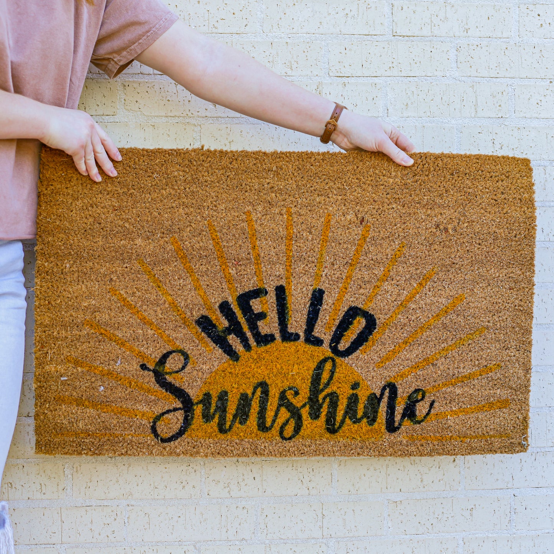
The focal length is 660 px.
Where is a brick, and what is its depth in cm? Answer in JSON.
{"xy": [136, 480], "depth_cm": 106.2}
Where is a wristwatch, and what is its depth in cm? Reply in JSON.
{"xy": [332, 123], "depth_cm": 99.4}
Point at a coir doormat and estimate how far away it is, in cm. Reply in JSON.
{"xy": [286, 303], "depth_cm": 100.2}
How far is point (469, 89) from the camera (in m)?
1.09
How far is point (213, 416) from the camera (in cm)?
99.1
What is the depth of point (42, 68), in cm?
91.4
